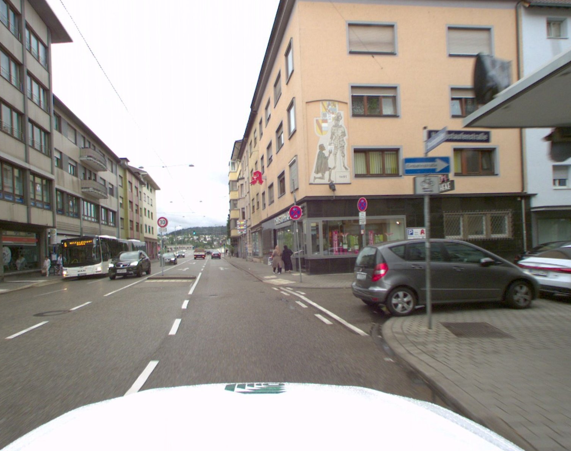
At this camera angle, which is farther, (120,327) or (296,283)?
(296,283)

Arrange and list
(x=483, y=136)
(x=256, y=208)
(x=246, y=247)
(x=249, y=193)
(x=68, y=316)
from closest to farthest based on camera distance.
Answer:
(x=483, y=136)
(x=68, y=316)
(x=256, y=208)
(x=249, y=193)
(x=246, y=247)

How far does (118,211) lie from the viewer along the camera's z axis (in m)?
47.0

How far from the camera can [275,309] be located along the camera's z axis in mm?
8832

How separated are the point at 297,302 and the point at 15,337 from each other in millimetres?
6305

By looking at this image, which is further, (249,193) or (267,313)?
(249,193)

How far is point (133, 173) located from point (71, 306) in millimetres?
51011

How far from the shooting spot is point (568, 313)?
7378 mm

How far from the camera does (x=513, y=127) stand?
206 inches

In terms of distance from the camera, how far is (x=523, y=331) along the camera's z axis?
6002mm

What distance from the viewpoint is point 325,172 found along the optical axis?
1864 cm

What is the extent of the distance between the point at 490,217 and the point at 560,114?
2131cm

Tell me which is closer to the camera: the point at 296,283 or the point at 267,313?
the point at 267,313

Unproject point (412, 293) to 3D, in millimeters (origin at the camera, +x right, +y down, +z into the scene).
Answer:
(2599, 1418, 7925)

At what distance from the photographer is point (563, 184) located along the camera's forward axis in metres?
21.8

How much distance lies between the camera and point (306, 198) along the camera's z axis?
59.6 ft

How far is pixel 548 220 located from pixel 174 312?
21.6 meters

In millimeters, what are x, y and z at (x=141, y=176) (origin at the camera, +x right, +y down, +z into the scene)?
(-26605, -8794, 65020)

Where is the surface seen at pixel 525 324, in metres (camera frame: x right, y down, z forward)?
(3.93, 1.64, 6.43)

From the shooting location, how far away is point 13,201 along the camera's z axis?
64.0 ft

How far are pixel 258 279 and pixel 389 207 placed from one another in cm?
750

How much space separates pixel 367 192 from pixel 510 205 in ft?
25.9

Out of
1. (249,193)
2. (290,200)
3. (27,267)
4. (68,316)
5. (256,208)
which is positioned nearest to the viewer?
(68,316)
